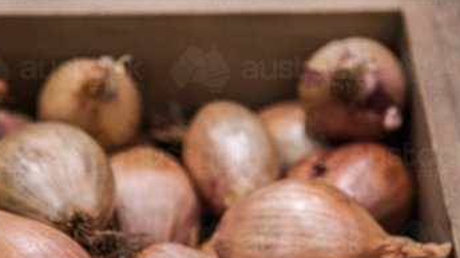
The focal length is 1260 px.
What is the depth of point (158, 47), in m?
0.61
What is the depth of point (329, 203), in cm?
50.5
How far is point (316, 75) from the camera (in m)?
0.58
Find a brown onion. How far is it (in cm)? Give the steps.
Pixel: (308, 238)
Endpoints: (217, 233), (449, 246)
Size in pixels = sqrt((449 - 217)^2 + (246 - 233)^2) = 232 px
Physical size ≈ 9.3 cm
Distance = focal length * physical size / size in pixels = 1260 * 9.3 / 232 = 50.5 cm
